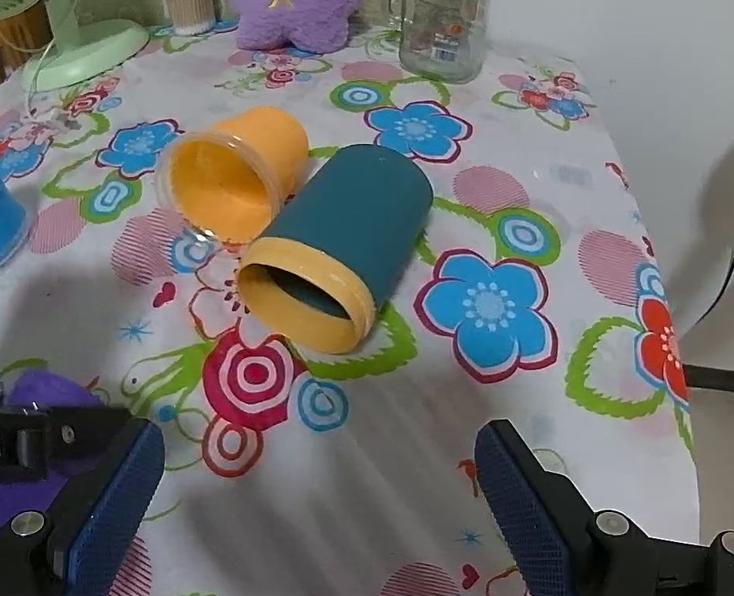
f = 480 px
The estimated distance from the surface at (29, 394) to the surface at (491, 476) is 0.170 metres.
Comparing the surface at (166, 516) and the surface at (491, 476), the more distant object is the surface at (166, 516).
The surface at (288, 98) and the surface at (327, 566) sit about 0.354 metres from each other.
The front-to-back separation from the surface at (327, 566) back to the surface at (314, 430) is 0.036 metres.
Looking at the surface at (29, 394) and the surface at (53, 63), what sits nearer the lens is the surface at (29, 394).
